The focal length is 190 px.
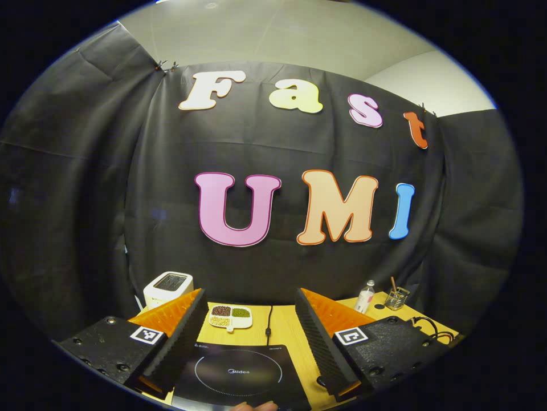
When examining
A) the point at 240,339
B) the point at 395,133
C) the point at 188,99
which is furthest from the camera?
the point at 395,133

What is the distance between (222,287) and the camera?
651 mm

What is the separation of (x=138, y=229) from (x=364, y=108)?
3.820 ft

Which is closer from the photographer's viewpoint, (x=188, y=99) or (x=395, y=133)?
(x=188, y=99)

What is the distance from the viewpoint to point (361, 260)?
2.295ft

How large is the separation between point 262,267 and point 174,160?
0.573m

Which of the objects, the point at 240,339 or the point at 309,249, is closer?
the point at 240,339

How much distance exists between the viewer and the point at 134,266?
0.595 metres

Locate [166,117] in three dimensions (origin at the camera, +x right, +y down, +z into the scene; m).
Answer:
(-0.434, -0.424, 0.584)

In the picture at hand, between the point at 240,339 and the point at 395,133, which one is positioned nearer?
the point at 240,339

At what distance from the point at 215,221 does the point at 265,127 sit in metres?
0.436

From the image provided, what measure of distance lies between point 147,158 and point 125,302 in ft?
2.444

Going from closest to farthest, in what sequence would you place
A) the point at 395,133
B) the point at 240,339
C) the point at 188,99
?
the point at 240,339
the point at 188,99
the point at 395,133

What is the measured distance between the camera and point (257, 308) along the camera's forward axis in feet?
2.043

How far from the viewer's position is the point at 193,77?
0.586 metres

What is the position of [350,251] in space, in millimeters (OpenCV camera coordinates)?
(324, 211, 686)

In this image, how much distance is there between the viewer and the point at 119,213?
0.541m

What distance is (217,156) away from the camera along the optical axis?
613 millimetres

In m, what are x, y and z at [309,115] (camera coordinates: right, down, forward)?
(0.151, -0.405, 0.633)

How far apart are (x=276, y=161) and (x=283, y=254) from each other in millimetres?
386

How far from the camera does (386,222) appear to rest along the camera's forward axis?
693mm

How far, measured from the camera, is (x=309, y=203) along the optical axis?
2.102 ft

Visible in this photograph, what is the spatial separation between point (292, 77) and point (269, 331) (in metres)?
1.135
